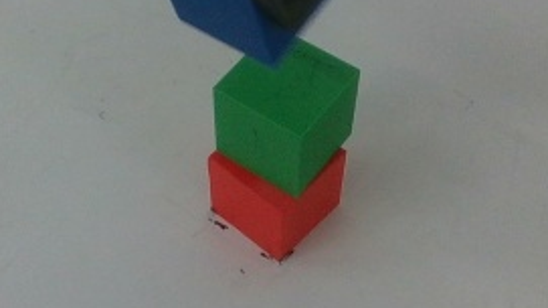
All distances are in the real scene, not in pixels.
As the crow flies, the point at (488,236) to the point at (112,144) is twenty-one centimetres.
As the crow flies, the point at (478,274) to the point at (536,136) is ten centimetres.
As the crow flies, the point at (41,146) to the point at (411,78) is twenty-two centimetres.
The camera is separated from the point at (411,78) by fifty-five centimetres.
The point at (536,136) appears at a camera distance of fifty-three centimetres.
